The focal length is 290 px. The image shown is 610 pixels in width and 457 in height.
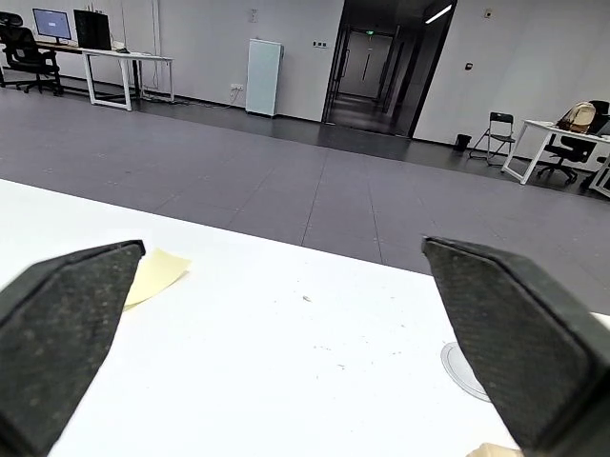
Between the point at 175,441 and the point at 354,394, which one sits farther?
the point at 354,394

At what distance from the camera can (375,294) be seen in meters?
0.33

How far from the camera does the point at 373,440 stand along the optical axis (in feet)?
0.65

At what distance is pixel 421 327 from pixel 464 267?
254 millimetres

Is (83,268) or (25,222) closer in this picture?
(83,268)

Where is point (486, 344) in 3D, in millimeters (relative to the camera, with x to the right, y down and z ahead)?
(45, 25, 69)

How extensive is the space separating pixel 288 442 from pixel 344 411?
0.154 ft

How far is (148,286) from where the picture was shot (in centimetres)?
28.8

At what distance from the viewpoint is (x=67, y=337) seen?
0.06 m

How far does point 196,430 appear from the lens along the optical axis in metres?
0.19

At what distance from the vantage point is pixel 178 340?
0.798ft

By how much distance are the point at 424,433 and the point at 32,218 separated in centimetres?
47.9

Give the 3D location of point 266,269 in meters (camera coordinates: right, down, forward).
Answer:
(-0.039, 0.039, 0.344)

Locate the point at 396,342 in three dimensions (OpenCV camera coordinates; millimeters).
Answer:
(94, 101, 277)

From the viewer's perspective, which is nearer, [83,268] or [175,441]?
[83,268]

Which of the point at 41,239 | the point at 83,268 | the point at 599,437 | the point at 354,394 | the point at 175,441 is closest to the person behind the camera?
the point at 599,437

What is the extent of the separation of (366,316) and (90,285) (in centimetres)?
27.0

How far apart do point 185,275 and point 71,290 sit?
0.859 ft

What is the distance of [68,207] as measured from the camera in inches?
15.53

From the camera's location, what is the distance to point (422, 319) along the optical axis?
310 millimetres

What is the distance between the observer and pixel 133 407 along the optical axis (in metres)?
0.19

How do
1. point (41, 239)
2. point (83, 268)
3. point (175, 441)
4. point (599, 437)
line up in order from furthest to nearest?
1. point (41, 239)
2. point (175, 441)
3. point (83, 268)
4. point (599, 437)

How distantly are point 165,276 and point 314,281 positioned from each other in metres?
0.16
